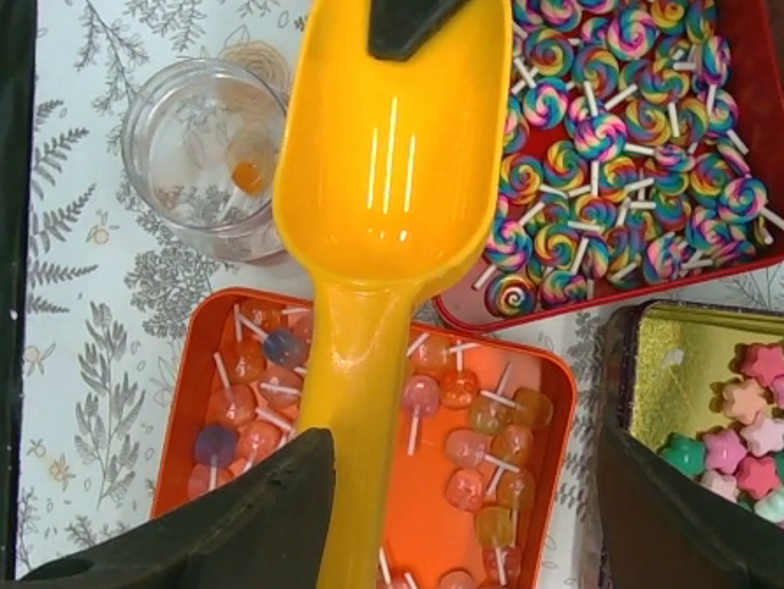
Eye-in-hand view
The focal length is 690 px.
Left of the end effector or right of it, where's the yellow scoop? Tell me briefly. I'm going with left.
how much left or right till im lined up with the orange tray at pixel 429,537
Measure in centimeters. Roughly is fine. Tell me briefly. My estimate is 2 centimeters to the left.
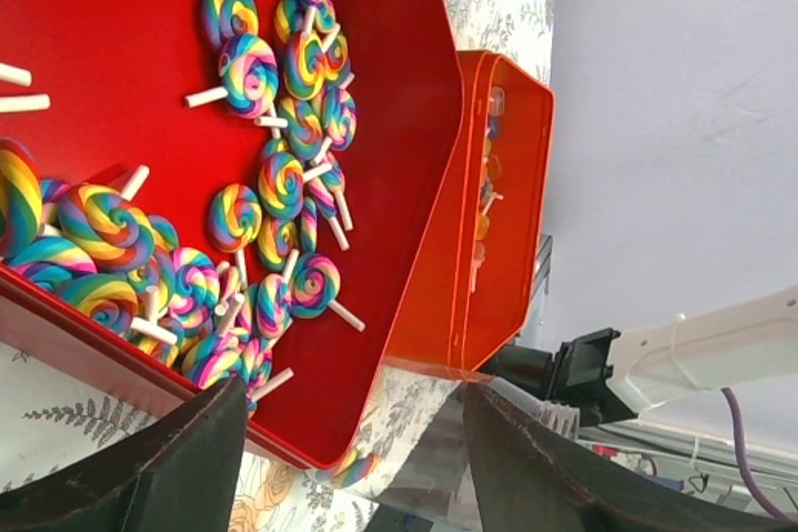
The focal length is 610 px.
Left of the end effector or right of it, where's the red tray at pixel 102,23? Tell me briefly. I'm going with left.
